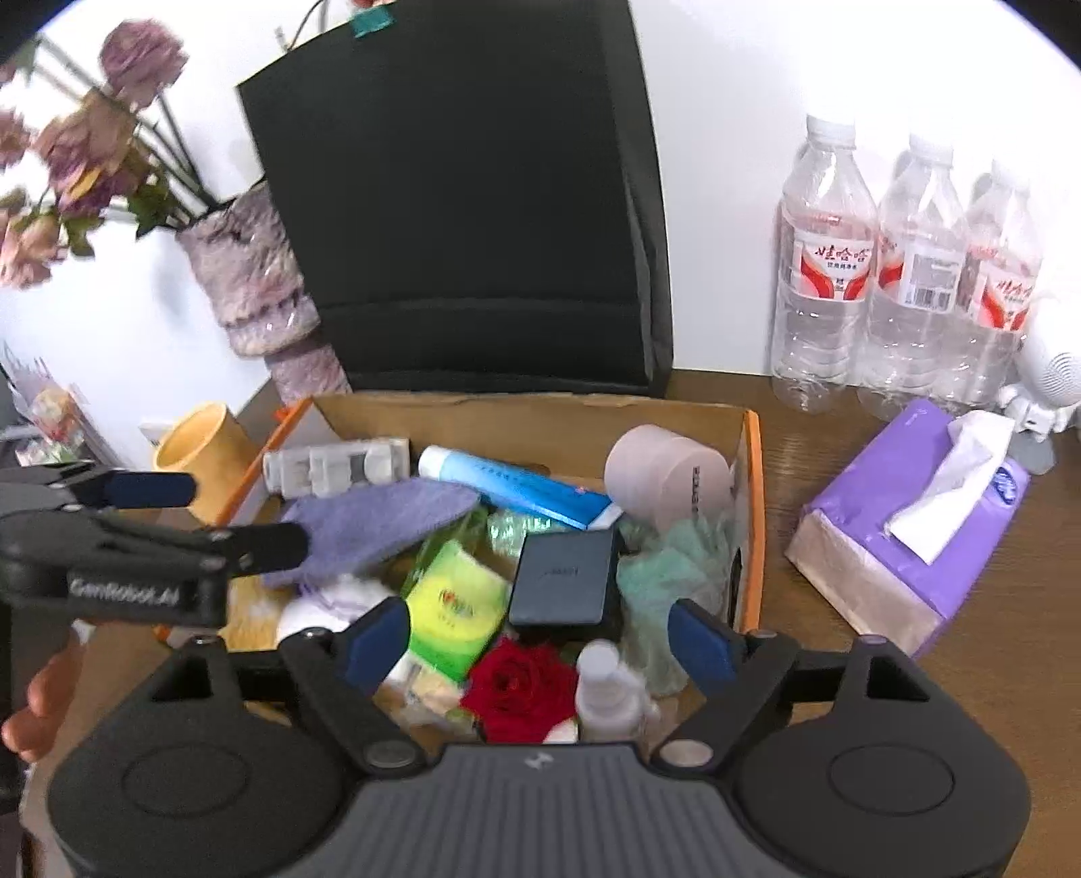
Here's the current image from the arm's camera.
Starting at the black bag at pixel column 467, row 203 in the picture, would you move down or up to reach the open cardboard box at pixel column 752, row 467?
Down
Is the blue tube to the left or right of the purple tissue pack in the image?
Left
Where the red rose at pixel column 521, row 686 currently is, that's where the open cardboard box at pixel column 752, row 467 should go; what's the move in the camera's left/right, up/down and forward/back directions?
11.5 cm left, 10.4 cm down and 1.3 cm back
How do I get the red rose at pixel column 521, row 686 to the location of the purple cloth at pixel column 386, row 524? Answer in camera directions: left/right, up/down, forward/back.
8.2 cm left, 7.2 cm up and 6.1 cm forward
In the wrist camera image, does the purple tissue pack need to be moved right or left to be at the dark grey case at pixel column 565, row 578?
Left
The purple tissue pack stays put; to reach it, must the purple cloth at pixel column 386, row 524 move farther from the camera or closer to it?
Closer
